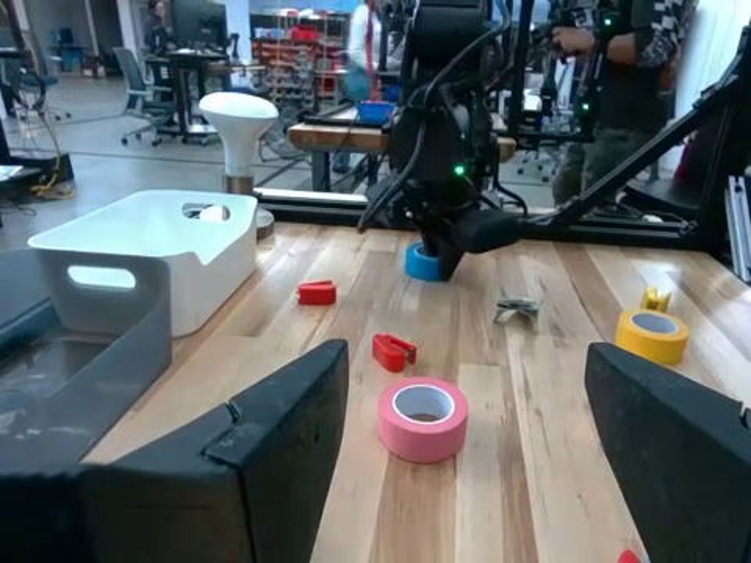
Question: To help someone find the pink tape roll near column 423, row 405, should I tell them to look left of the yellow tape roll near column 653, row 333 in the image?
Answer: Yes.

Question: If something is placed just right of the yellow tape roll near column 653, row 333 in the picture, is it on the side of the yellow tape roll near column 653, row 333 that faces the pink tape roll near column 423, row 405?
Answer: No.

